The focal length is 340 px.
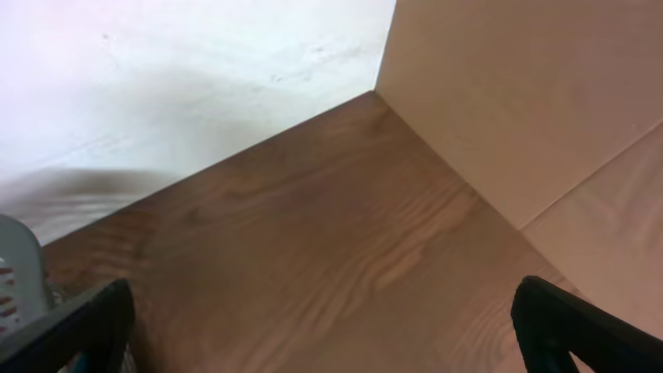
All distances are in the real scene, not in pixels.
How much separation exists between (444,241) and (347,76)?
368 mm

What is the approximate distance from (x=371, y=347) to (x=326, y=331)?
6.8cm

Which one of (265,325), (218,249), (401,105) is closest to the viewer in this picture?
(265,325)

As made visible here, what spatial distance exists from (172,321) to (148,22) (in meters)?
0.399

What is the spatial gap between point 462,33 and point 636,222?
34.5 cm

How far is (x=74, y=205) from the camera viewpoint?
1.677 ft

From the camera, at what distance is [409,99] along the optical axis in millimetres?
675

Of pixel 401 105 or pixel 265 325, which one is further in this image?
pixel 401 105

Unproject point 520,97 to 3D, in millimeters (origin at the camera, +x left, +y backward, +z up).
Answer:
(-274, -476, 124)

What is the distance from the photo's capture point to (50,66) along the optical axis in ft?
1.157

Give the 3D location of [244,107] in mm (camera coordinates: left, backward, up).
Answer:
(142, -571, 132)

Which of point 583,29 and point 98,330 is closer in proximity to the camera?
point 98,330

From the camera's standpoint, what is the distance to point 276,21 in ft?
1.570

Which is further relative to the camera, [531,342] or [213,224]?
[213,224]

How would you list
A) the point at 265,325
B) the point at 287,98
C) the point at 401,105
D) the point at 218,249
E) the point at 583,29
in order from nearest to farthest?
the point at 583,29, the point at 265,325, the point at 218,249, the point at 287,98, the point at 401,105

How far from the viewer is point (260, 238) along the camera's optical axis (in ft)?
1.842

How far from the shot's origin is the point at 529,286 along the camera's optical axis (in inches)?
3.43

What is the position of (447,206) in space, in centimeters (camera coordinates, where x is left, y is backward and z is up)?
(-21.7, -61.5, -4.0)

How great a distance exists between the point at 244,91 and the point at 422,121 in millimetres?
350

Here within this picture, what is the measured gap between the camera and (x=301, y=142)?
67.4cm

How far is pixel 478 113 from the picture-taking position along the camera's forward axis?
551 millimetres

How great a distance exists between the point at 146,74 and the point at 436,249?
0.506 m

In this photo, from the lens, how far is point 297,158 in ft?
2.142
